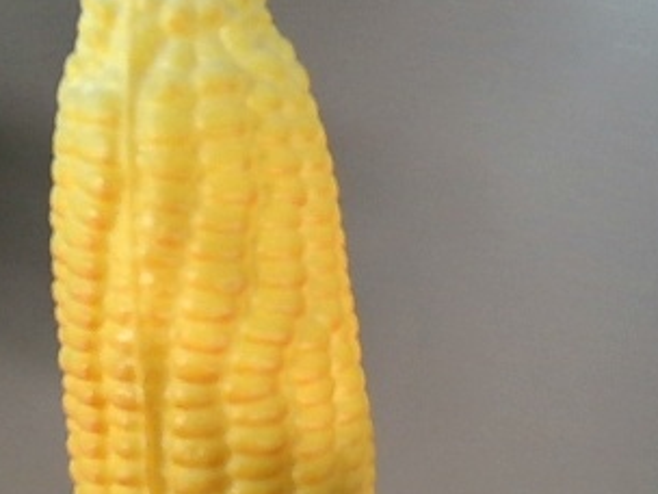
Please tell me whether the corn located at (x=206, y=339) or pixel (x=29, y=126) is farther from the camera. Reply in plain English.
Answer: Between the corn located at (x=206, y=339) and pixel (x=29, y=126), the one lying at greater depth is pixel (x=29, y=126).
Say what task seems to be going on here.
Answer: The camera is viewing an object up close, but it isn't clear what task is under way.
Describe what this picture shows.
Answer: A yellow ear of corn, possibly a toy one, is seen close up against a plain grey background, with its top and bottom cut off by the frame.
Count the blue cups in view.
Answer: There are no blue cups in view.
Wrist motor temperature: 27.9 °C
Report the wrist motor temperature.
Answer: The wrist motor temperature is 27.9 °C.
